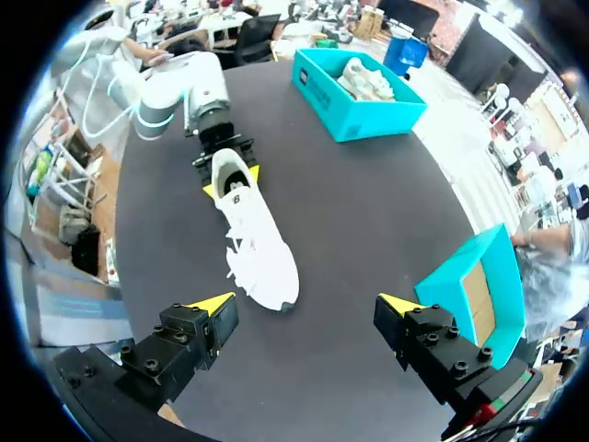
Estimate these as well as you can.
- Tell me how far into the scene the spot at (410,346) sits, measured from the camera. Report lengths in centimetres. Digits only.
= 6.4
- Tell me how far into the scene the spot at (235,372) sits, measured from the camera. Report lengths in centimetres. Digits only.
= 27.5
- Tell me how far into the scene the spot at (359,354) sits, measured from the camera. Report lengths in centimetres. Digits only.
= 31.7
- Tell me how far into the scene the spot at (473,219) sits, measured from the camera. Report lengths in centimetres. Digits only.
= 148.0
- Tell me how far into the scene the spot at (314,199) sits, measured from the camera. Report lengths in centimetres. Digits only.
= 41.4
- Tell me how far into the scene the spot at (202,110) sits, measured from the camera. Report lengths in centimetres. Digits only.
= 30.3
- How far is the spot at (236,232) from where the picture was taken, in centimetres? Digits only.
= 28.8
- Any idea how far the spot at (235,372) is from the spot at (202,110), in centimetres? Digits only.
= 52.3
